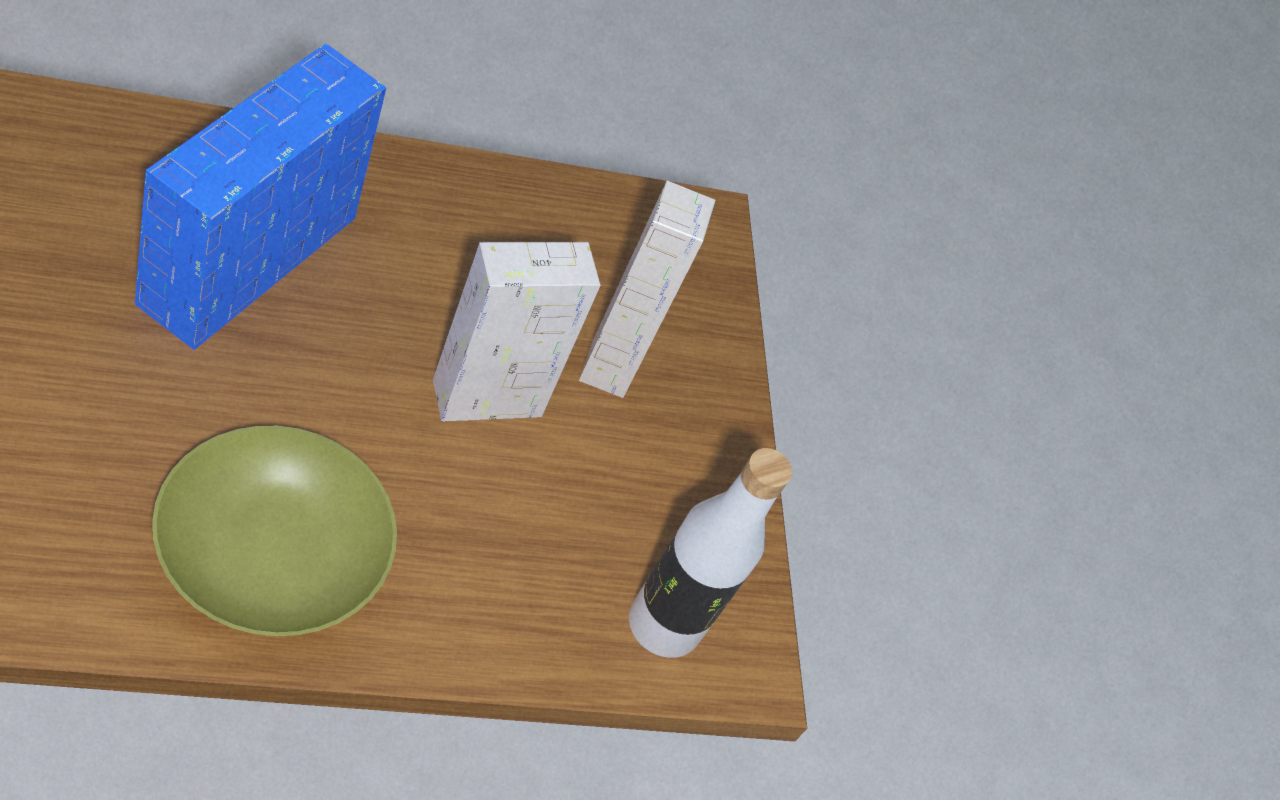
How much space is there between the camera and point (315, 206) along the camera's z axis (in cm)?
131.3

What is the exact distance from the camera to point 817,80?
2826mm

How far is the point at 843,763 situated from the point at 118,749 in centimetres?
88.3

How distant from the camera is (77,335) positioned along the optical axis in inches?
49.85

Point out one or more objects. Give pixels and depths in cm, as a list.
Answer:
- bowl (274, 530): 121.8 cm

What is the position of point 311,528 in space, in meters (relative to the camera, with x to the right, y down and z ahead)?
(-0.244, 0.095, 1.228)

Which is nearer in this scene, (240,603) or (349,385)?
(240,603)

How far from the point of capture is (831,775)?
82.20 inches

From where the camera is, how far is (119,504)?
1198mm

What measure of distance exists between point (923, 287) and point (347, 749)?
3.961 ft

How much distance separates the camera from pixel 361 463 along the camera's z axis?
48.61 inches

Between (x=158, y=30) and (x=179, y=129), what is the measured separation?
1139 millimetres

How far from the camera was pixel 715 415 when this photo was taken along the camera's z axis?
4.609ft

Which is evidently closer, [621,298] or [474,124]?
[621,298]

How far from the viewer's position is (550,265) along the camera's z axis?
1.206m

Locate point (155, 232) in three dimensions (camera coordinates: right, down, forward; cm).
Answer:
(-35.6, -12.3, 121.4)

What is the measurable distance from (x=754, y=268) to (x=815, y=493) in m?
0.867

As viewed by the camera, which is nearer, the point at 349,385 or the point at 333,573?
the point at 333,573
